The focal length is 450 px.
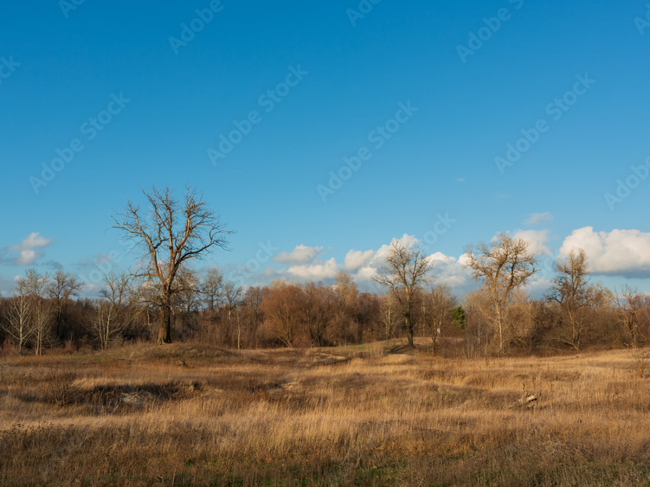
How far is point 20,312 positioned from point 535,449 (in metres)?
48.5

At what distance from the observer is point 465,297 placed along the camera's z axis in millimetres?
69978

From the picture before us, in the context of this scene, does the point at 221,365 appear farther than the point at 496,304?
No

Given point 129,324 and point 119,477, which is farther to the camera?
point 129,324

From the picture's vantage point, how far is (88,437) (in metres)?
8.55

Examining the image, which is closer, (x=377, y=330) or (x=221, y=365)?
(x=221, y=365)

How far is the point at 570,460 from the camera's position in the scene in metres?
7.41

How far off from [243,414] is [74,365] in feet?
49.1

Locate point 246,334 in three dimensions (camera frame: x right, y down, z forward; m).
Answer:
(-11.64, 13.42, 65.76)

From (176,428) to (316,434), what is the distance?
310 centimetres

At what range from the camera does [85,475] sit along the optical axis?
651cm

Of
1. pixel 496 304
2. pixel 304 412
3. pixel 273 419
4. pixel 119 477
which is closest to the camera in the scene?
pixel 119 477

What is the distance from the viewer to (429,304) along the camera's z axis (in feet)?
226

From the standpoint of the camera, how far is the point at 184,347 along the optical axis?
3053cm

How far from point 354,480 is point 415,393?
12248 mm

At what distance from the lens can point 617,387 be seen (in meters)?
18.7

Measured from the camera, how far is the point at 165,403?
15222 millimetres

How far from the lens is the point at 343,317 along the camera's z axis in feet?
239

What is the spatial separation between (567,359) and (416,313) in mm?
32080

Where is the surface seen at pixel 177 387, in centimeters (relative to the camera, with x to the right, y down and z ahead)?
(-612, 598, 1845)

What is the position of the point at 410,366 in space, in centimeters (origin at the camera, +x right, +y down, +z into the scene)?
(545, 791, 2914)

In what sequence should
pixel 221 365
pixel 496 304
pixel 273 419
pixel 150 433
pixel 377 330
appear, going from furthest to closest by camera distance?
pixel 377 330 → pixel 496 304 → pixel 221 365 → pixel 273 419 → pixel 150 433

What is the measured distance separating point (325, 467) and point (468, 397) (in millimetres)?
11922
